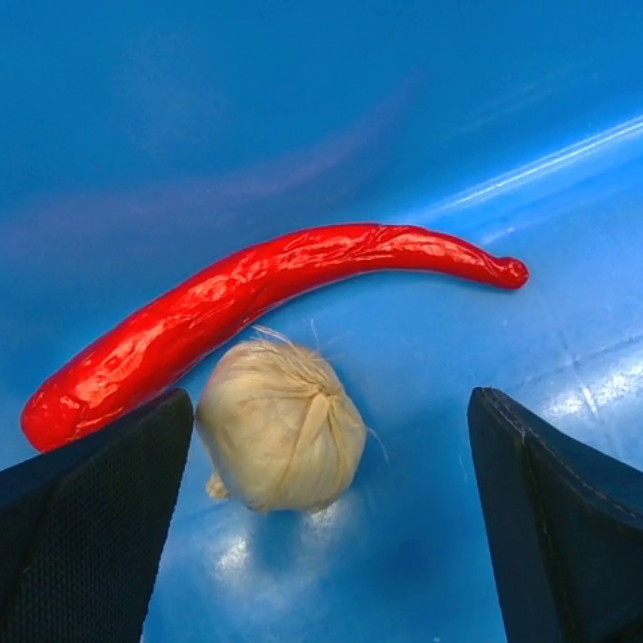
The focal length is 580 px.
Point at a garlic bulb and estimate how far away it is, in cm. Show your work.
Position in the image: (283, 432)
Opposite edges: (201, 398), (359, 459)
Span in pixels = sqrt((359 - 201)**2 + (459 - 398)**2) = 169 px
Real span ~ 4.5 cm
Depth = focal length * real span / span in pixels = 580 * 4.5 / 169 = 15.4 cm
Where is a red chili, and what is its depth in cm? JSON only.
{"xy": [149, 351], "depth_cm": 17.1}
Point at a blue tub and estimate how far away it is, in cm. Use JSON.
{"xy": [46, 148], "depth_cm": 11.8}
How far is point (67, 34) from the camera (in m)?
0.097
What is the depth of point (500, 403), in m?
0.129
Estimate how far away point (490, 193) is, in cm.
18.9
